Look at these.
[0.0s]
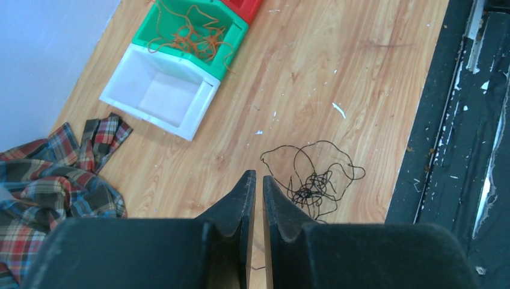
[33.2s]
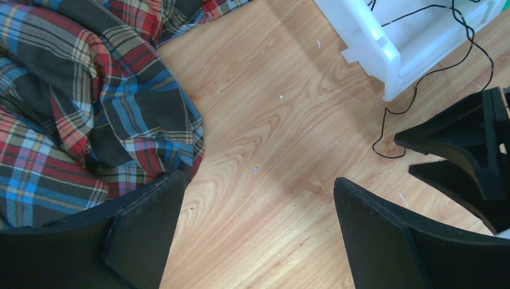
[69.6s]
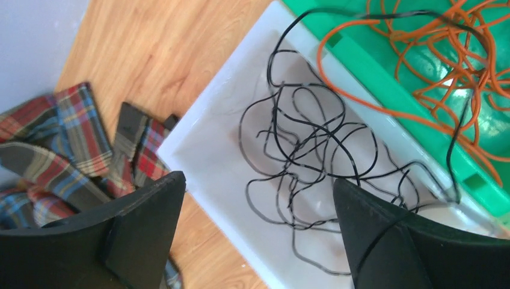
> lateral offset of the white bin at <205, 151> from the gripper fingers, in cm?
left by 3.9
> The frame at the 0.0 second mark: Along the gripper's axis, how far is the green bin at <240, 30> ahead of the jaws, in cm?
38.9
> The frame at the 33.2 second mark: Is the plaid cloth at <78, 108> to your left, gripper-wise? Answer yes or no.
yes
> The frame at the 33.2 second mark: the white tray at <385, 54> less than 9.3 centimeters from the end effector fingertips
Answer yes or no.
no
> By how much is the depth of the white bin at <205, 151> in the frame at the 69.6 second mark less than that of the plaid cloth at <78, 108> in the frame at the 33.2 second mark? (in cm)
4.5
